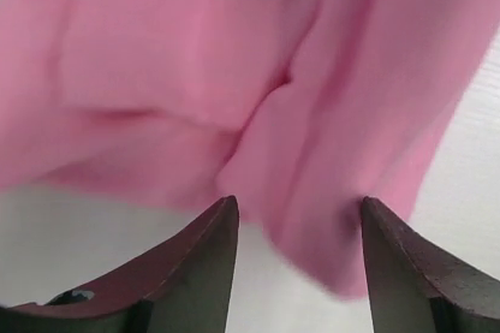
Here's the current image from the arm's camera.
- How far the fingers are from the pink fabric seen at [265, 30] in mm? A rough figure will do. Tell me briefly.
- 77 mm away.
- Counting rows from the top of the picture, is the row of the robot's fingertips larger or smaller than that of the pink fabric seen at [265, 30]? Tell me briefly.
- The row number is larger for the robot's fingertips.
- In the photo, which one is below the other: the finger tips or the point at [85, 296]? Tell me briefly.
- The point at [85, 296] appears below the finger tips in the photo.
